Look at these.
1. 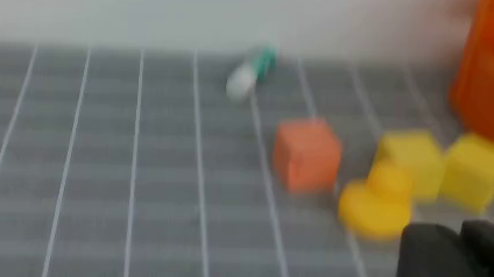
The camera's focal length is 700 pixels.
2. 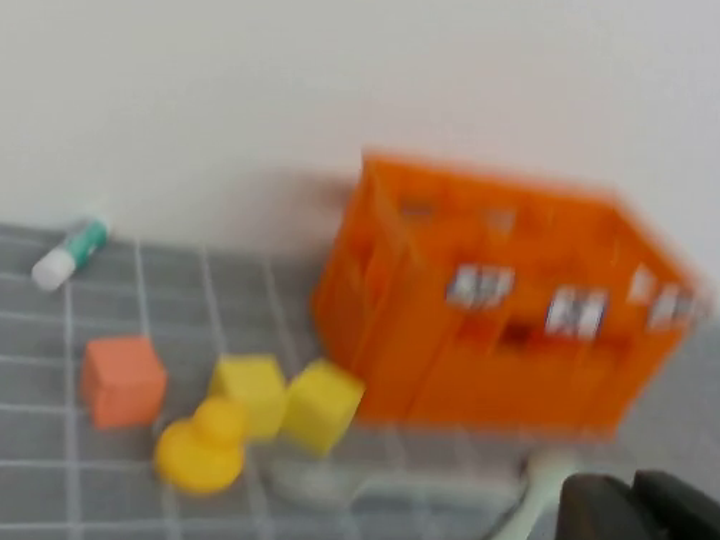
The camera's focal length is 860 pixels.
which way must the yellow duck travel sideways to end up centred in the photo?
right
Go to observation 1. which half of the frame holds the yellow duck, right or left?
right
